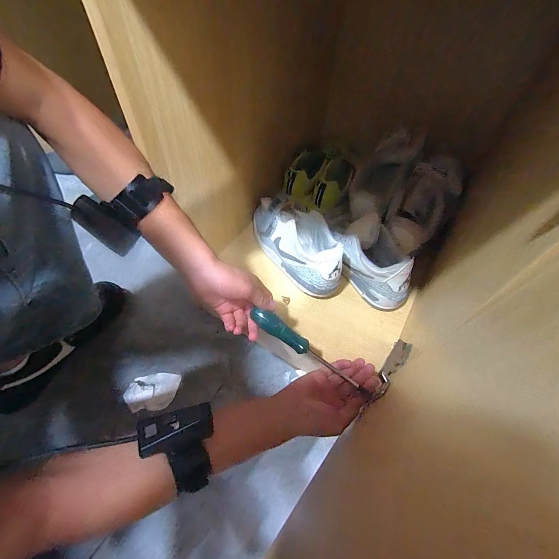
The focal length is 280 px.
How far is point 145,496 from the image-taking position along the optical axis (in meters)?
0.265

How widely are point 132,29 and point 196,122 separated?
124mm

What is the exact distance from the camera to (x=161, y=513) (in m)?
0.412

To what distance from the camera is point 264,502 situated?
423 millimetres

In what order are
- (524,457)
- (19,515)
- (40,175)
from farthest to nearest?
1. (524,457)
2. (40,175)
3. (19,515)

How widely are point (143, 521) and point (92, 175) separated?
47.5 cm

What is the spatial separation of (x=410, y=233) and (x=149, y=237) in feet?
1.364

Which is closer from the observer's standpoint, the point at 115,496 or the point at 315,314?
the point at 115,496

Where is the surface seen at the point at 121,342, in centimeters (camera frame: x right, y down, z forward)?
(-32.2, 12.9, 57.5)

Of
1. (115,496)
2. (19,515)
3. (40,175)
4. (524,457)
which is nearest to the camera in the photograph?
(19,515)

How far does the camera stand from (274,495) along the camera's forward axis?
42.9 centimetres

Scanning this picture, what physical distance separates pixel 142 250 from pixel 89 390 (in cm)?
30.3

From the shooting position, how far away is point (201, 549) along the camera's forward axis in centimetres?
39.7

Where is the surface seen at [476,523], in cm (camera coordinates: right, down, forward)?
(30.0, 37.0, 42.8)

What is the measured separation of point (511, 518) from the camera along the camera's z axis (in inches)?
15.97

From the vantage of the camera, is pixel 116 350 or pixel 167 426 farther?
pixel 116 350

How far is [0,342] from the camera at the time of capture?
40.8 centimetres

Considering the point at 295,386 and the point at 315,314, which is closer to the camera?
the point at 295,386

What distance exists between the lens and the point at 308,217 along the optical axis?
549 mm

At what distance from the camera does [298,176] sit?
2.088ft

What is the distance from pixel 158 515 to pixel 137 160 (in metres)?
0.490

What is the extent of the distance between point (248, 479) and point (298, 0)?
0.720 meters

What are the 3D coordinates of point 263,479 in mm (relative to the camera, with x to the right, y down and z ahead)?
(-25, 311, 439)
